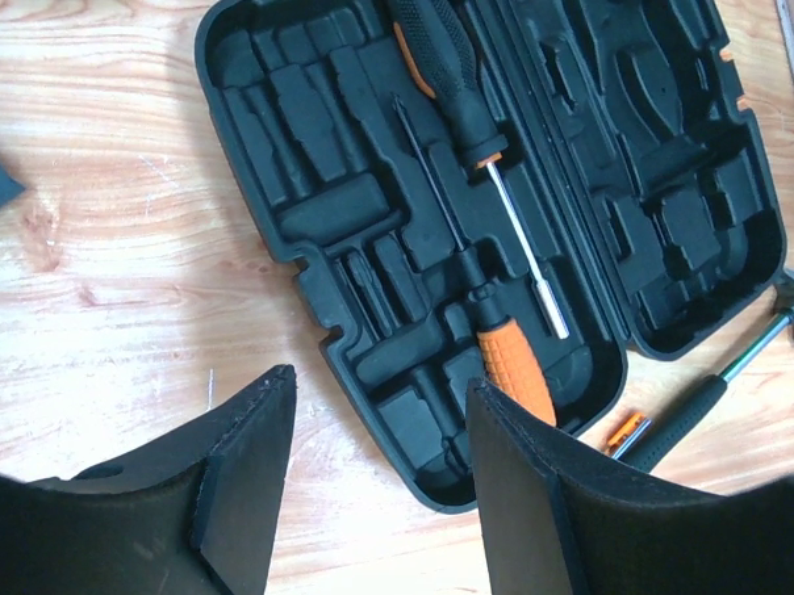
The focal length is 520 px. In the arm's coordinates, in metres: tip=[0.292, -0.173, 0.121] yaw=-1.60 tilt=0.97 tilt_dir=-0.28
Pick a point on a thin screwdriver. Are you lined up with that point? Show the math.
Thin screwdriver: at (512, 364)
Spot straight below the gripper: (304, 367)
Error right in the image ≈ 0.097 m
Error up in the image ≈ 0.004 m
Image right, in the arm's axes = (cos(yaw), sin(yaw)) = (cos(-1.60), sin(-1.60)) = (-0.029, -1.000)
Image up, in the arm's axes = (-sin(yaw), cos(yaw)) = (1.000, -0.029)
Move = error right · image right + error up · image up = 0.097 · (-0.029, -1.000) + 0.004 · (1.000, -0.029) = (0.001, -0.097) m
Target = tip + move = (0.292, -0.173) + (0.001, -0.097) = (0.293, -0.270) m
Length of the move = √(0.001² + (-0.097)²) = 0.097 m
Lined up (within 0.02 m)? 0.097 ≥ 0.02, so no
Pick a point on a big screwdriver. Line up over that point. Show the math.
Big screwdriver: at (433, 38)
Spot straight below the gripper: (304, 367)
Error right in the image ≈ 0.047 m
Error up in the image ≈ 0.154 m
Image right, in the arm's axes = (cos(yaw), sin(yaw)) = (cos(-1.60), sin(-1.60)) = (-0.029, -1.000)
Image up, in the arm's axes = (-sin(yaw), cos(yaw)) = (1.000, -0.029)
Move = error right · image right + error up · image up = 0.047 · (-0.029, -1.000) + 0.154 · (1.000, -0.029) = (0.153, -0.051) m
Target = tip + move = (0.292, -0.173) + (0.153, -0.051) = (0.445, -0.224) m
Length of the move = √(0.153² + (-0.051)²) = 0.161 m
Lined up before moving (within 0.02 m)? 0.161 ≥ 0.02, so no
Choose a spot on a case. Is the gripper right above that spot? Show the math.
Case: at (634, 163)
Spot straight below the gripper: (304, 367)
Error right in the image ≈ 0.193 m
Error up in the image ≈ 0.125 m
Image right, in the arm's axes = (cos(yaw), sin(yaw)) = (cos(-1.60), sin(-1.60)) = (-0.029, -1.000)
Image up, in the arm's axes = (-sin(yaw), cos(yaw)) = (1.000, -0.029)
Move = error right · image right + error up · image up = 0.193 · (-0.029, -1.000) + 0.125 · (1.000, -0.029) = (0.119, -0.197) m
Target = tip + move = (0.292, -0.173) + (0.119, -0.197) = (0.411, -0.370) m
Length of the move = √(0.119² + (-0.197)²) = 0.230 m
Lined up (within 0.02 m)? 0.230 ≥ 0.02, so no
